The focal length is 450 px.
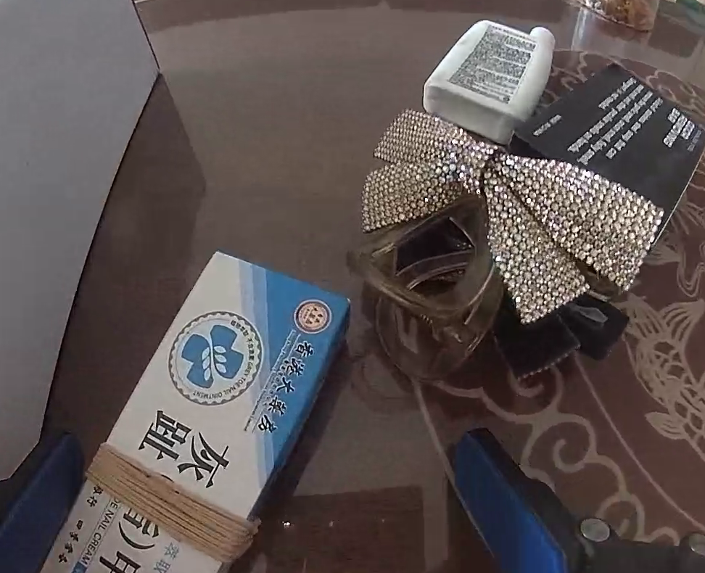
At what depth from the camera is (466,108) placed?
0.17 meters

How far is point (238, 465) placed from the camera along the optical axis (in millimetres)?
92

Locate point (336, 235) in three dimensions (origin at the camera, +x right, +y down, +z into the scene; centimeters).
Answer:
(-0.5, -1.8, 15.5)

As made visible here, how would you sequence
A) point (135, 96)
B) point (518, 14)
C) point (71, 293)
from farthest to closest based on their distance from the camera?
point (518, 14), point (135, 96), point (71, 293)

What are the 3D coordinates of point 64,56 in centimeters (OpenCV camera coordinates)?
(-10.3, -9.0, 12.7)

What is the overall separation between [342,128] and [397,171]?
2.94 inches

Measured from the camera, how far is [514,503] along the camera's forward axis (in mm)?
83

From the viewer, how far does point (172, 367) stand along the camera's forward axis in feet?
0.33

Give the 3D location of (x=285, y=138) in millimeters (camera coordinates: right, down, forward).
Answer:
(-27, -63, 182)

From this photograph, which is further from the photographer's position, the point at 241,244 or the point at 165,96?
the point at 165,96

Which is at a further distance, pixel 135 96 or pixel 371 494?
pixel 135 96

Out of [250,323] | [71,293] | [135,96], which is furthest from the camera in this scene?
[135,96]

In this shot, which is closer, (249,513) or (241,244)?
(249,513)

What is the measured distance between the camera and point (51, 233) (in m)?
0.13

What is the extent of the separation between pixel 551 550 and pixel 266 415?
69mm

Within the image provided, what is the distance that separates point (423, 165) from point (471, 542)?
0.331 ft

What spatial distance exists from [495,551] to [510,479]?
17mm

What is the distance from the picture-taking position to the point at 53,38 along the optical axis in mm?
118

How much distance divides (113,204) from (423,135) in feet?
0.42

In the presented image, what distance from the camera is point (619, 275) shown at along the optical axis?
0.277ft

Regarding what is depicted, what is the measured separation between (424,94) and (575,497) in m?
0.16

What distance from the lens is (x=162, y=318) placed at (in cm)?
13.9

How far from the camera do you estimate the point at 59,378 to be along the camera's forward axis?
4.99 inches
